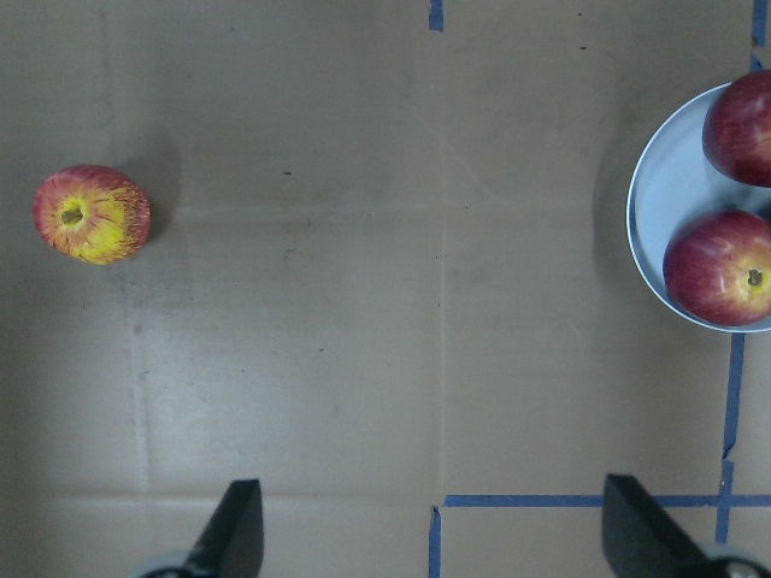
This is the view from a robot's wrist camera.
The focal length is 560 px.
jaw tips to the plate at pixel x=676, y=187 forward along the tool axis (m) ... 0.272
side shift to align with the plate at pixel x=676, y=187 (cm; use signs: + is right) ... +20.1
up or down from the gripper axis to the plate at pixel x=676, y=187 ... up
